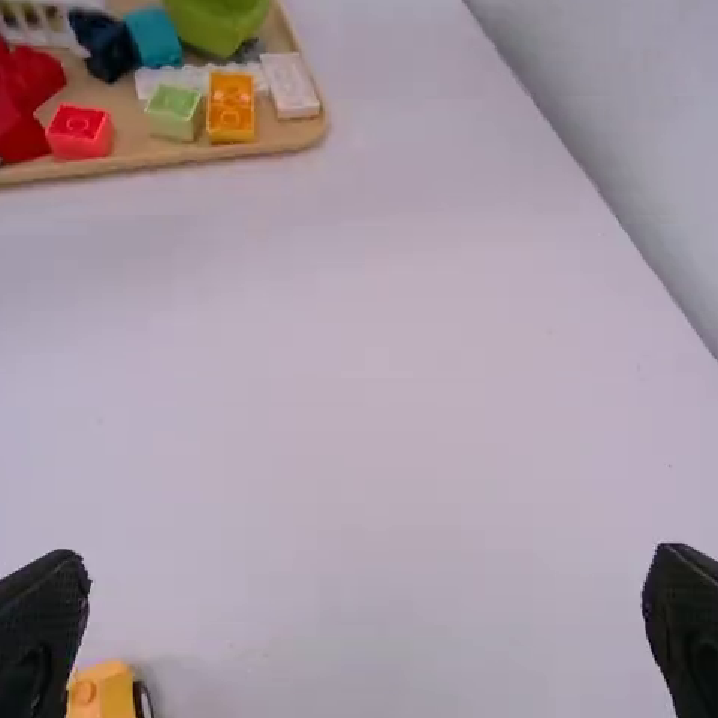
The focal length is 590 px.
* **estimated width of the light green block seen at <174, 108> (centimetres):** 4
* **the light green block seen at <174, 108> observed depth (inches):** 16
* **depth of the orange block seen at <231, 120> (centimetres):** 41
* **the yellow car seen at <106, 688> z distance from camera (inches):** 9
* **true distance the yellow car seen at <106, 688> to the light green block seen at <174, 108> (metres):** 0.35
